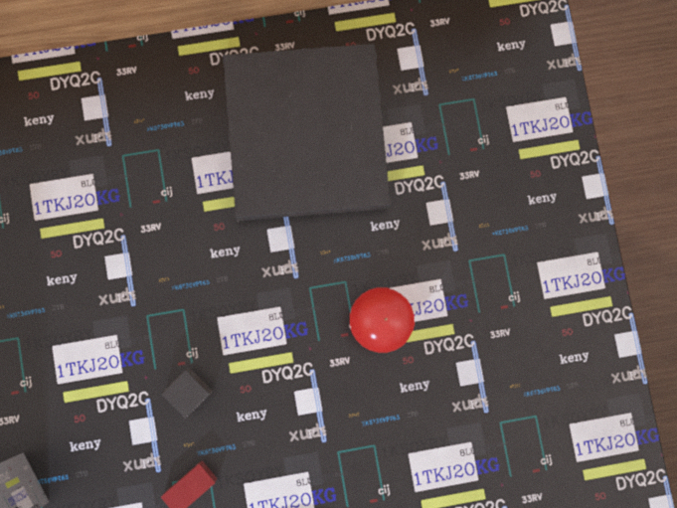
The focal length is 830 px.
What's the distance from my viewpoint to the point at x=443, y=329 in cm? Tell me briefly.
About 97.9 cm from the camera.
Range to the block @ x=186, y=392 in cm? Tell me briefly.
Around 91.8 cm.
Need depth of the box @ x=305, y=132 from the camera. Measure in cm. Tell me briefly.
Its depth is about 96.4 cm.
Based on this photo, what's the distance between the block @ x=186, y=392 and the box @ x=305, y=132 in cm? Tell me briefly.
That's roughly 32.4 cm.
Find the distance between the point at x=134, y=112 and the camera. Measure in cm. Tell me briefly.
It's 98.3 cm away.
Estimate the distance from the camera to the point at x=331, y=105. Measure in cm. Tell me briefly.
I'd say 96.8 cm.
